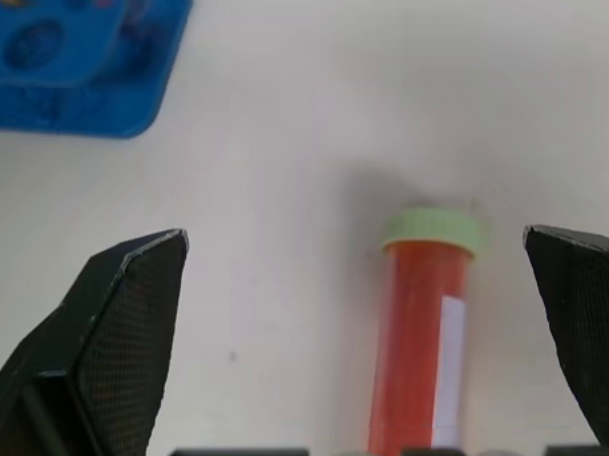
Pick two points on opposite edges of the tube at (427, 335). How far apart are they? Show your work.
Real span ~ 2.7 cm
Opposite edges: (381, 331), (464, 339)
Span in pixels = sqrt((464 - 381)**2 + (339 - 331)**2) = 83 px
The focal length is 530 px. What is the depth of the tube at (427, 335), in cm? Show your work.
Depth = focal length * real span / span in pixels = 530 * 2.7 / 83 = 17.2 cm
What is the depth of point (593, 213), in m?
0.195
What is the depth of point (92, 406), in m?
0.064
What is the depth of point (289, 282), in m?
0.209
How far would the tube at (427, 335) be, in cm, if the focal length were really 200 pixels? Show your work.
Depth = focal length * real span / span in pixels = 200 * 2.7 / 83 = 6.5 cm
